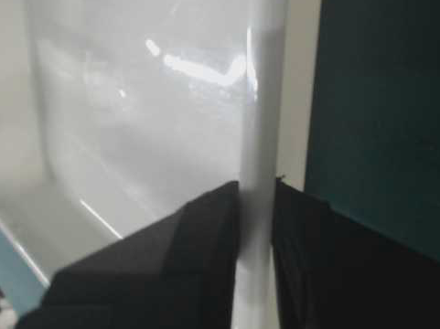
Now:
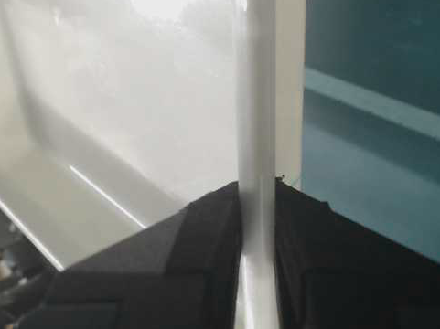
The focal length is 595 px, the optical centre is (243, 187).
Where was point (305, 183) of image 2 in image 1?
hidden
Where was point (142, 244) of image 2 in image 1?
on the gripper
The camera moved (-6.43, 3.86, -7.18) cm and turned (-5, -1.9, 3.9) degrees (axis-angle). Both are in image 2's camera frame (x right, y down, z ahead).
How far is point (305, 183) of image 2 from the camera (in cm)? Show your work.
Same point in image 1: hidden, so can't triangulate
Depth ≈ 35.8 cm
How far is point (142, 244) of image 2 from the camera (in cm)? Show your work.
Same point in image 1: it moves with the camera, so can't triangulate
Depth ≈ 10.0 cm
